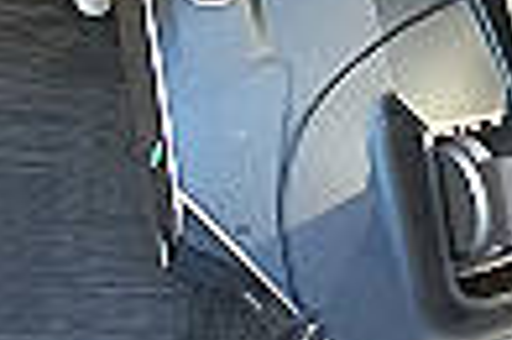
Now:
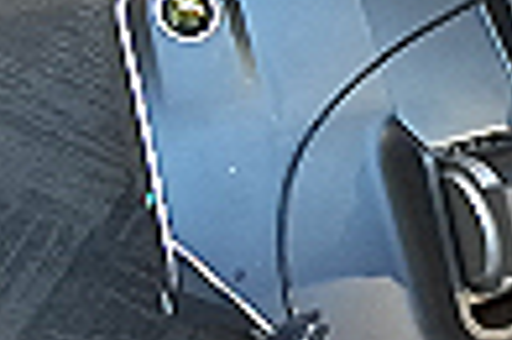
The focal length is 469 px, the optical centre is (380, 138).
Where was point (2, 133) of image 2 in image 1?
[19, 289]
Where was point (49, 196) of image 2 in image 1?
[93, 325]
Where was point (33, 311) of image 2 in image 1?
out of view
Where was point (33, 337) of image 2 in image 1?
out of view
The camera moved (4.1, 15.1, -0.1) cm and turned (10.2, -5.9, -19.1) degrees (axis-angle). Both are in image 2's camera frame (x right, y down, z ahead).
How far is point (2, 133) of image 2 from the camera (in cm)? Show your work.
In image 1: (19, 289)
Lens distortion: small
With the camera's turn undone = (19, 289) rotated by (-10.2, 5.9, 19.1) degrees = (33, 250)
Parallax in y = 250 - 133 = 117 px
Pixels from centre = 250 - 138 = 112 px
Depth = (focal length × move down - pixels from centre × move ahead) / parallax = (469 × 15.1 - 112 × (-0.1)) / 117 = (7081.9 - (-11.2)) / 117 = 7093.1 / 117 = 60.6 cm
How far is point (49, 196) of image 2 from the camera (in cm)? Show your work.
In image 1: (93, 325)
Lens distortion: small
With the camera's turn undone = (93, 325) rotated by (-10.2, 5.9, 19.1) degrees = (80, 311)
Parallax in y = 311 - 196 = 115 px
Pixels from centre = 311 - 138 = 173 px
Depth = (focal length × move down - pixels from centre × move ahead) / parallax = (469 × 15.1 - 173 × (-0.1)) / 115 = (7081.9 - (-17.3)) / 115 = 7099.2 / 115 = 61.7 cm
